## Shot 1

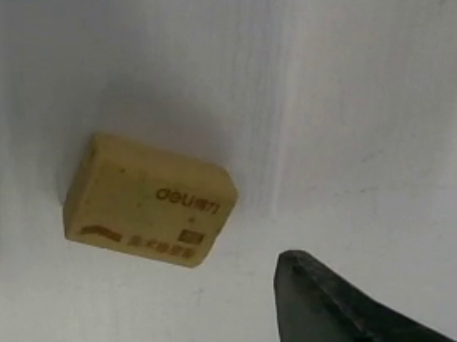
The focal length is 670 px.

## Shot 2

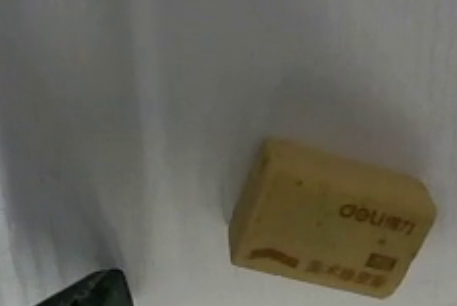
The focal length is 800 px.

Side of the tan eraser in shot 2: right.
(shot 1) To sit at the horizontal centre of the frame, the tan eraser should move right.
